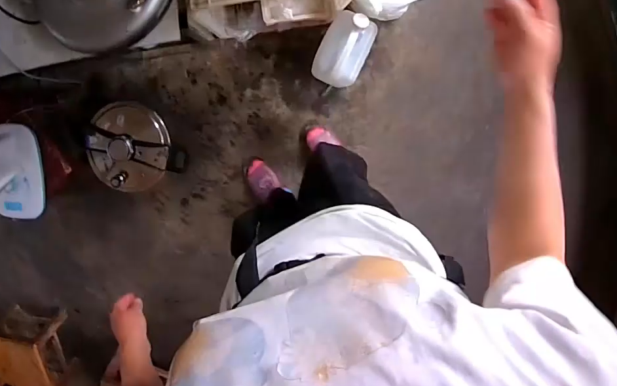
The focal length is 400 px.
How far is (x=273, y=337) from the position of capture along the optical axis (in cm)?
29.5

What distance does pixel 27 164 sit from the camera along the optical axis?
89.8 cm

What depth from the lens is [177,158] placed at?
109.1cm

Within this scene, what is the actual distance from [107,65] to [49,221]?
69.5 centimetres

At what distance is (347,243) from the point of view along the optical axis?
47.0cm

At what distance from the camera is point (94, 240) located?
4.305 feet

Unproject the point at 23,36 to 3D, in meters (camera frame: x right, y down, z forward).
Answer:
(-0.664, -0.334, 0.704)

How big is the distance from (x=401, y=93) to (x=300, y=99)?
1.126 ft

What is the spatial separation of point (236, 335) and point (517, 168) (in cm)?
32.0

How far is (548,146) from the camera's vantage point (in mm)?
374

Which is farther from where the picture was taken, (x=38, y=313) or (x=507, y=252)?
(x=38, y=313)

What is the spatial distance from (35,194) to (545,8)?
1.210 metres

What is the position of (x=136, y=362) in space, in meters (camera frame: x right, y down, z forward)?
(-0.243, 0.254, 0.506)

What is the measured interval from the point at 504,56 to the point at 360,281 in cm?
27.8

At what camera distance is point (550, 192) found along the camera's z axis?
0.377 m

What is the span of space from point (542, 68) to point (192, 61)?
1.079 m

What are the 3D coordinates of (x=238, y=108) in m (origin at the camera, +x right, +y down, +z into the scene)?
(-0.228, -0.272, 1.276)

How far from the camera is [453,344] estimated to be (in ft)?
0.762

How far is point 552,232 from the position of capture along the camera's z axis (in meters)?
0.379
